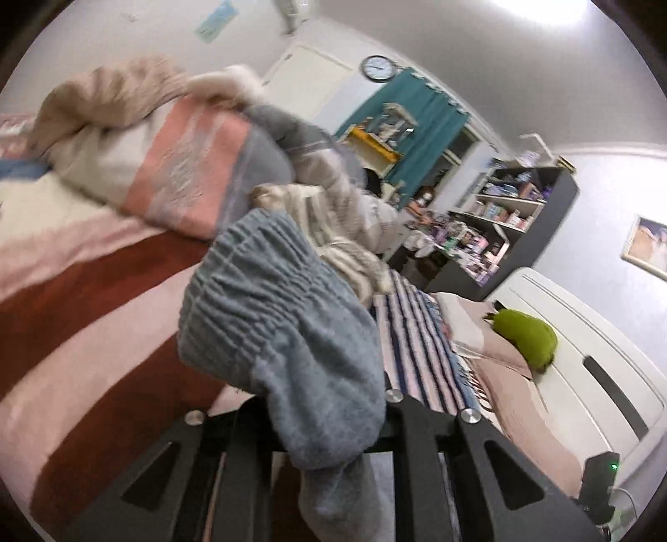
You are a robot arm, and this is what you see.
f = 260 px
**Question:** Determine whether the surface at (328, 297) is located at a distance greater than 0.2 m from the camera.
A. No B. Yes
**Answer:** A

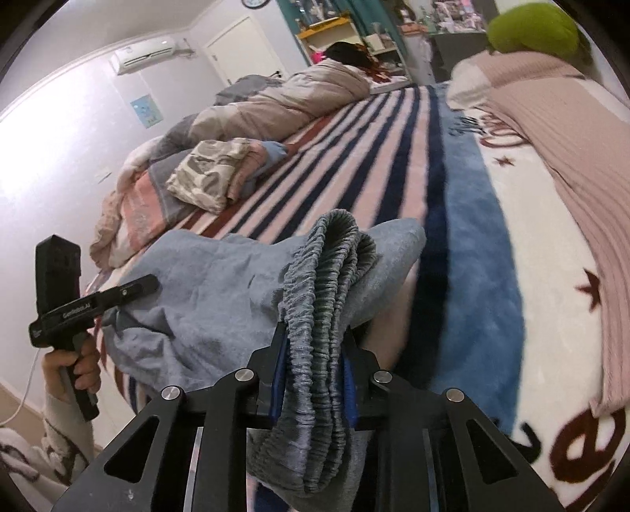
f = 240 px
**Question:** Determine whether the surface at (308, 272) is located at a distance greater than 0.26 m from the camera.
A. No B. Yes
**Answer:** A

